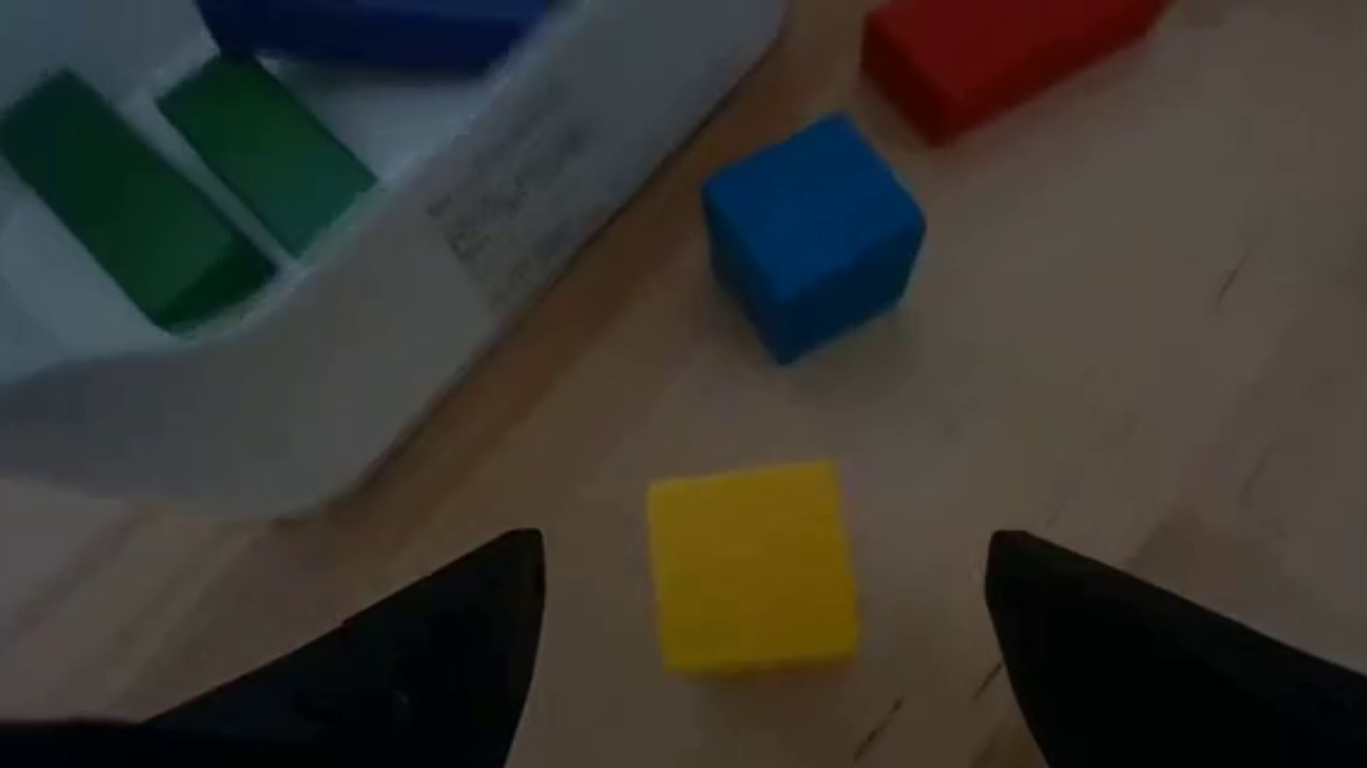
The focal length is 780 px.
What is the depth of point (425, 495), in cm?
15.8
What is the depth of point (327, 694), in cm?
6.3
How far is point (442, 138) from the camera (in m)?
0.114
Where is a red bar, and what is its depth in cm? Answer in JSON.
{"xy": [986, 56], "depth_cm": 16.1}
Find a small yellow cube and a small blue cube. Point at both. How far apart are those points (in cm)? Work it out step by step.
Small yellow cube: pixel (751, 565), depth ~ 11.7 cm
Small blue cube: pixel (814, 234), depth ~ 13.5 cm
Difference across the image ~ 5.6 cm
Depth difference = 13.5 - 11.7 = 1.8 cm
Distance = sqrt(difference across the image**2 + depth difference**2) = sqrt(5.6**2 + 1.8**2) = 5.9 cm
